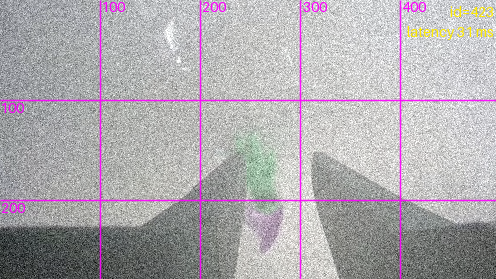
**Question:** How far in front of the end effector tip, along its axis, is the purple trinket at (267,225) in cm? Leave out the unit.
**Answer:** 0.9

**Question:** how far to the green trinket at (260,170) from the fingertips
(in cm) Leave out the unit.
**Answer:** 1.4

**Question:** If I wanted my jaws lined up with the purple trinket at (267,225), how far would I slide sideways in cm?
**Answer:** left by 0.7

